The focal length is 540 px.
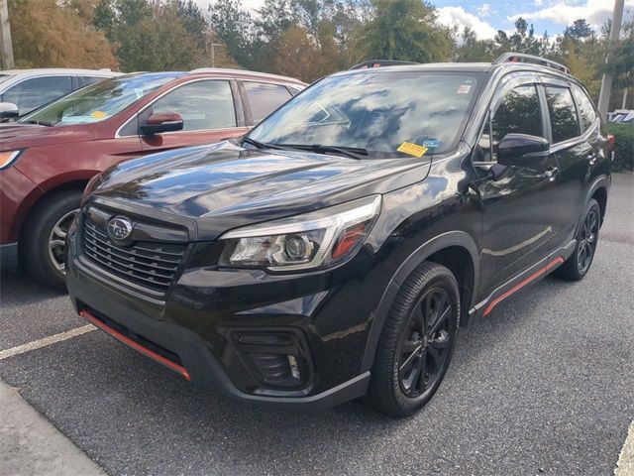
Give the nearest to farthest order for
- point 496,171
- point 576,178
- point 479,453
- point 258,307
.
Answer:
1. point 258,307
2. point 479,453
3. point 496,171
4. point 576,178

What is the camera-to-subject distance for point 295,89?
5.91 metres

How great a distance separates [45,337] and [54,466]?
4.35ft

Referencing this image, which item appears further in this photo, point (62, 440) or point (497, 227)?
point (497, 227)

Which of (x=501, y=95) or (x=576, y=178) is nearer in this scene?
(x=501, y=95)

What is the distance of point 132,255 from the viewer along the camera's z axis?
7.78ft

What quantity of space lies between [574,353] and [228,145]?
8.47 ft

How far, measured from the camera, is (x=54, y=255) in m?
3.96

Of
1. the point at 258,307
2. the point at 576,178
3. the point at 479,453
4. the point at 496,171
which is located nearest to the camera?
the point at 258,307

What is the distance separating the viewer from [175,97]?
478cm

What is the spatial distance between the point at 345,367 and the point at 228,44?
74.1 meters

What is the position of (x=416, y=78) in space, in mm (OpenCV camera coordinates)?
(625, -997, 3410)

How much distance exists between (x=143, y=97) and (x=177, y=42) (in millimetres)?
36400

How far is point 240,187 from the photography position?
245cm

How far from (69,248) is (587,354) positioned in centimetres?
316

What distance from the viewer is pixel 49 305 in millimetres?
3863

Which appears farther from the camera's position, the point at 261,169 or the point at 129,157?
the point at 129,157

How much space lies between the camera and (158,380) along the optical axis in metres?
2.91

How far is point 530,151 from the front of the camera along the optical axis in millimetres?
2922

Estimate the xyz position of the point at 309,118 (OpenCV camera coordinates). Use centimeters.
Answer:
(-5, -77, 352)

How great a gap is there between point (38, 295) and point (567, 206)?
13.0 feet

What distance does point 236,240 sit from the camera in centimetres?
213

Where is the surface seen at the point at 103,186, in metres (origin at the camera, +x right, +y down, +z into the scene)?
(-1.09, -0.26, 2.79)
